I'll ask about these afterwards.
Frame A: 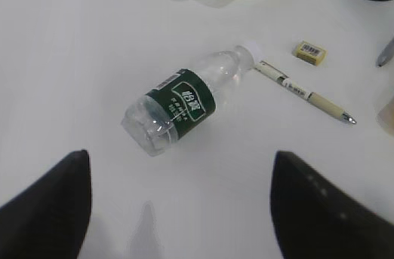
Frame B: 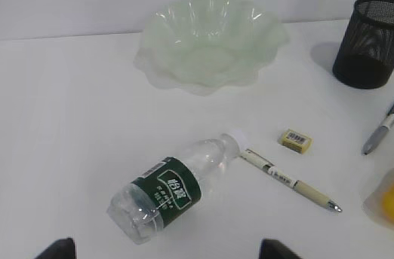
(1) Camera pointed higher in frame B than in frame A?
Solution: Yes
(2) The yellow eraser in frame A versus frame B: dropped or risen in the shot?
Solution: Risen
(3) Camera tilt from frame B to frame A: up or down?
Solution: Down
